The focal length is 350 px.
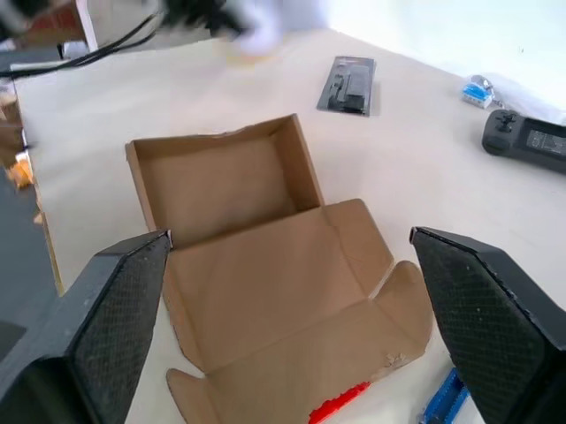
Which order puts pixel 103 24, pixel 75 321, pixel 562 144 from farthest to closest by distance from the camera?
1. pixel 103 24
2. pixel 562 144
3. pixel 75 321

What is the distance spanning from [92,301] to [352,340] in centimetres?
22.9

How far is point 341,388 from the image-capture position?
232 millimetres

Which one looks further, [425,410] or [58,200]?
[58,200]

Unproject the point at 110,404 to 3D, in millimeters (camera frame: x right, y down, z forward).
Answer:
(-31, 35, 63)

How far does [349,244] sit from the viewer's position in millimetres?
303

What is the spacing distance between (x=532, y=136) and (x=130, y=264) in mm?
556

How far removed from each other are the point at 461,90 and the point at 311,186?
0.494m

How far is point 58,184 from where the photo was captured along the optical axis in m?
0.404

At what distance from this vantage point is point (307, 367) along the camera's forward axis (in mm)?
242

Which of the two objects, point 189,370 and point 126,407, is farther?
point 189,370

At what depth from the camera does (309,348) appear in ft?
0.827

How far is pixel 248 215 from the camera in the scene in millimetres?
322

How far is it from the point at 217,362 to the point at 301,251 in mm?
106

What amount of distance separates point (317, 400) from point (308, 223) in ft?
0.443

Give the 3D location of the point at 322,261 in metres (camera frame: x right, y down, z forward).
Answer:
(0.037, 0.041, 0.290)

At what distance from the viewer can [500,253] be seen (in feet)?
0.244

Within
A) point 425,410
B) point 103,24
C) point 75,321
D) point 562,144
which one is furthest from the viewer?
point 103,24

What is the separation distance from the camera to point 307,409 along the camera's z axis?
222mm

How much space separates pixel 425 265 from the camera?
9.7 centimetres

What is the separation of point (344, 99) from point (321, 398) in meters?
0.473

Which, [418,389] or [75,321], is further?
[418,389]

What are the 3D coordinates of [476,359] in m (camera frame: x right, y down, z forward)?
(0.041, 0.031, 0.072)
